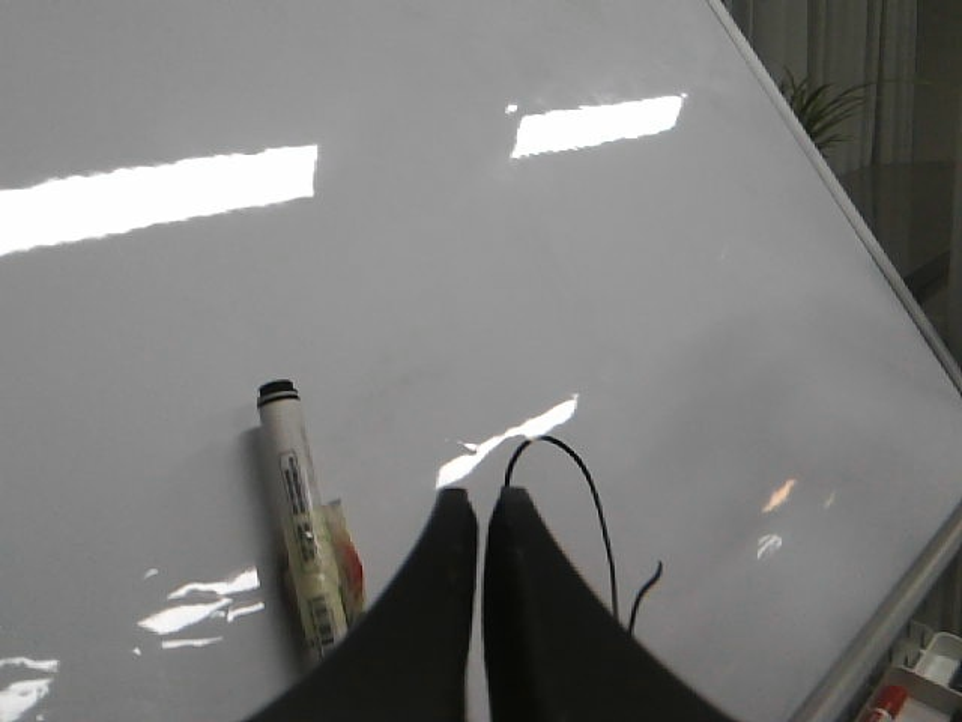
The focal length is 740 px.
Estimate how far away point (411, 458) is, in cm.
31.0
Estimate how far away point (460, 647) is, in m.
0.07
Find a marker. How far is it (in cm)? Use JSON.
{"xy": [292, 480], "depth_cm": 26.1}
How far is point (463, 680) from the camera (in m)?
0.07
